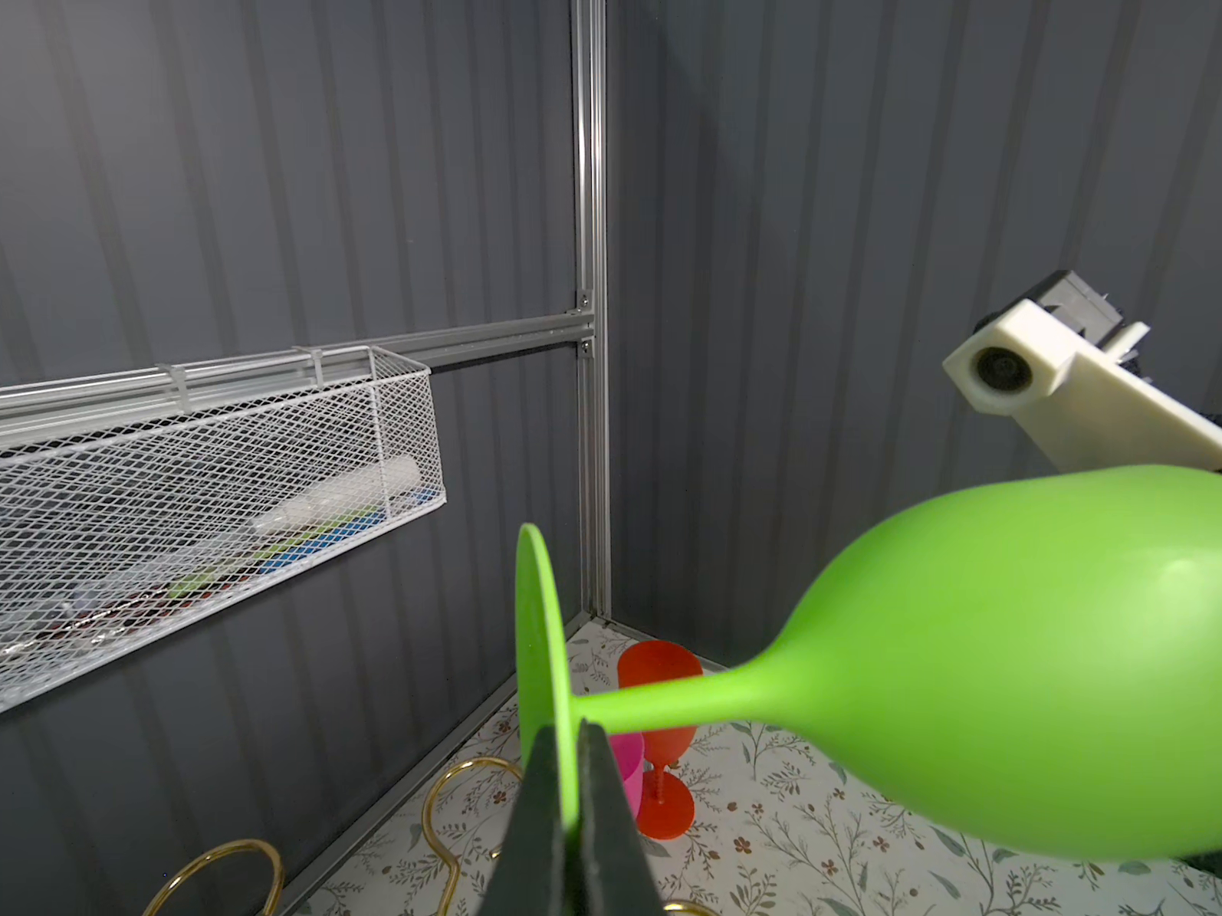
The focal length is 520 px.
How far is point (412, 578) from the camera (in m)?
0.589
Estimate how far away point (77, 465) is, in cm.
25.2
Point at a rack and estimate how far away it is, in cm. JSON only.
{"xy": [53, 522], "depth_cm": 26.1}
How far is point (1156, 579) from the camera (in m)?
0.085
